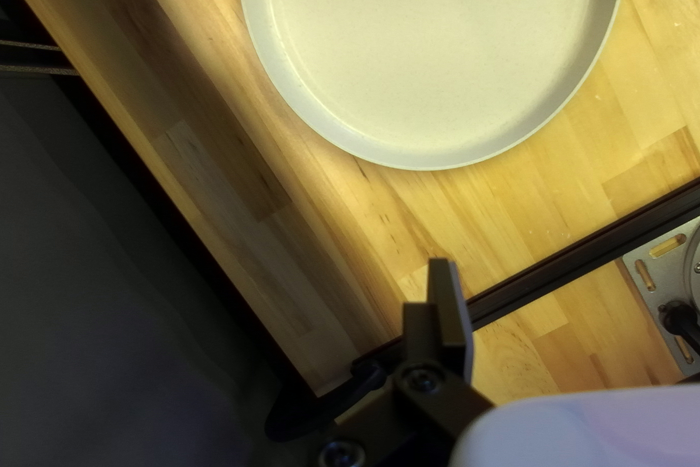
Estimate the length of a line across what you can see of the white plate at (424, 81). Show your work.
True span ~ 21.3 cm
Edges: (274, 84), (580, 84)
Apparent span = 580 - 274 = 306 px
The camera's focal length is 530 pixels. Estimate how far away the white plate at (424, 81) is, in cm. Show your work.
Depth = focal length * true span / apparent span = 530 * 21.3 / 306 = 36.9 cm
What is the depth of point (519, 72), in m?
0.376
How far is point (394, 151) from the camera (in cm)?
39.7
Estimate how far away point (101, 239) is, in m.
0.470
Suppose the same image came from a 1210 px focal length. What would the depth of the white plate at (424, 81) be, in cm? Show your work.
Depth = focal length * true span / apparent span = 1210 * 21.3 / 306 = 84.2 cm
